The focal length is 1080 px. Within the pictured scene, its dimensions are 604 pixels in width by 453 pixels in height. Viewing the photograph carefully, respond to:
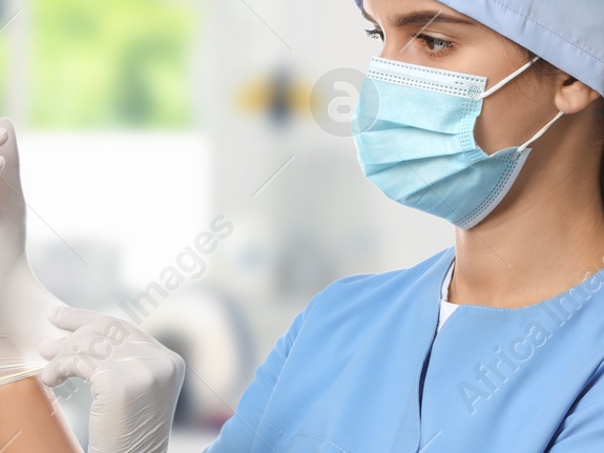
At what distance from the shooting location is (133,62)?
66.0 inches

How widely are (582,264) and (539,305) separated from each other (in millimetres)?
40

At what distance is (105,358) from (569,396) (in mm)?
262

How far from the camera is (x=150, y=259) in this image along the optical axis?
1648mm

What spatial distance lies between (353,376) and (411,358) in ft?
0.13

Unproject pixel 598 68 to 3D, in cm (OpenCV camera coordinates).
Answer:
(18, -9, 70)

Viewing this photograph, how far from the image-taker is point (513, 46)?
2.31 ft

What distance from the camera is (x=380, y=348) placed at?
75cm

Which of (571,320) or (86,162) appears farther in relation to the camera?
(86,162)

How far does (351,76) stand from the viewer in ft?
5.55

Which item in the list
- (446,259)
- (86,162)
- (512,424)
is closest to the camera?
(512,424)

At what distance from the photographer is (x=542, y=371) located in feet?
2.18

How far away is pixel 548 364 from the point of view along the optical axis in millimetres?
663

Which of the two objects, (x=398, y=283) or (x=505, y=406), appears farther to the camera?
(x=398, y=283)

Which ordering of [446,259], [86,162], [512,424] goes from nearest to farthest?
[512,424], [446,259], [86,162]

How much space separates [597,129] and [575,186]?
0.04 metres

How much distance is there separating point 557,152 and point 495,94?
0.06 m

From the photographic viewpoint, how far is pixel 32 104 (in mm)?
1669

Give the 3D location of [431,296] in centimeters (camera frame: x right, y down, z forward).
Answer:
(9, 5, 76)

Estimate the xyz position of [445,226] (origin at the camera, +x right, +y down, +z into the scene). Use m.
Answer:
(0.21, 0.00, 1.68)

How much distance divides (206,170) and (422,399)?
1.02 meters

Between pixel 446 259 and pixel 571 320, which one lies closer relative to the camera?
pixel 571 320

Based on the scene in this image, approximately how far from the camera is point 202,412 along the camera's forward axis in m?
1.60
